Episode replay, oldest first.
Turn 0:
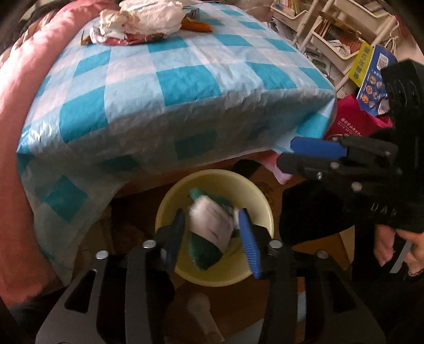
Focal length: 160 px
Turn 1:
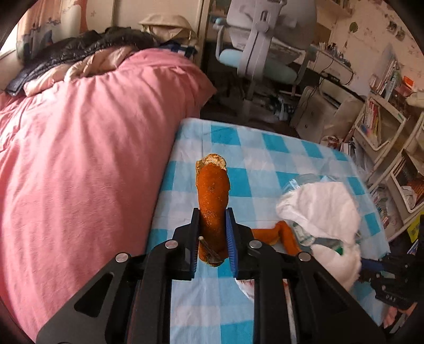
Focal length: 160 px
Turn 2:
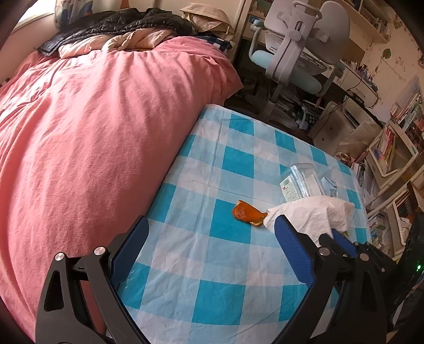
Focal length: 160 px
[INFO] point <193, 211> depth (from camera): 21 cm
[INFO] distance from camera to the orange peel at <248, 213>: 21 cm
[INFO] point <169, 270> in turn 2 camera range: 15 cm
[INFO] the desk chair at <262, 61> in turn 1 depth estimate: 47 cm
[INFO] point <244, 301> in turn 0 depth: 40 cm
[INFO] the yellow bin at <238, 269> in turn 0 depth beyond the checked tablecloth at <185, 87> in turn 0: 14 cm
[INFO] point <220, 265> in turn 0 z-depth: 31 cm
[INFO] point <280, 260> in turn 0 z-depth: 6 cm
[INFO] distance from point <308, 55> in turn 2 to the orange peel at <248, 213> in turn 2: 73 cm
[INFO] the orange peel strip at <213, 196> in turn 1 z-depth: 12 cm
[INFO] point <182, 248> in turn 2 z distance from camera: 17 cm
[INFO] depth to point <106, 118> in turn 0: 12 cm
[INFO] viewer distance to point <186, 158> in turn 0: 25 cm
